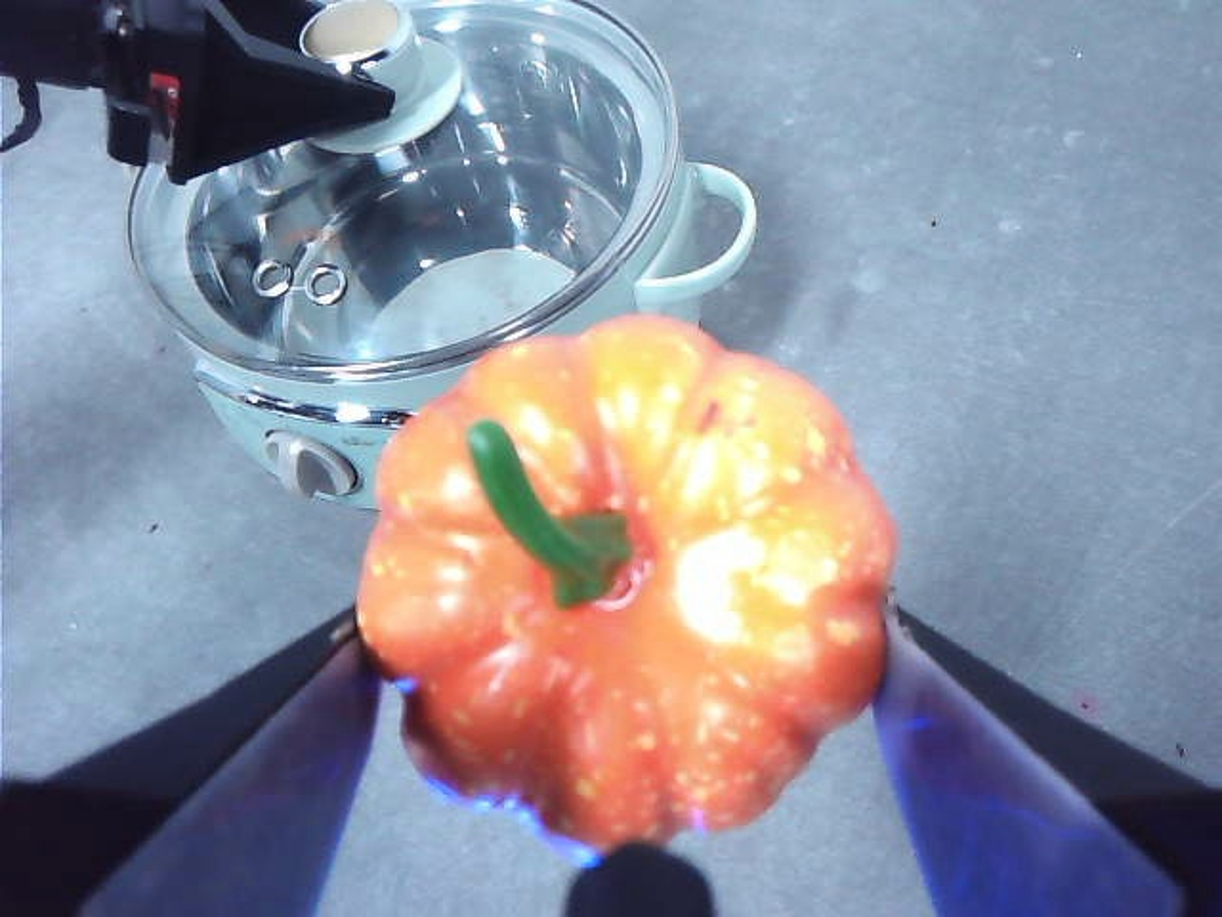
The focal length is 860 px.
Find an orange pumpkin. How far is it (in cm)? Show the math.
Location: (634, 644)
Edge pixels: (367, 643), (890, 523)
Size in the image = √((890 - 367)² + (643 - 523)²) = 537 px
Physical size ≈ 6.6 cm
Distance from the camera = focal length × physical size / size in the image = 860 × 6.6 / 537 = 10.6 cm
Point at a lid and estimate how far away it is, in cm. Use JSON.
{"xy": [375, 249], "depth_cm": 48.6}
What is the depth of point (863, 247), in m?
0.50
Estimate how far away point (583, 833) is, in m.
0.10
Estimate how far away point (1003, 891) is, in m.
0.05
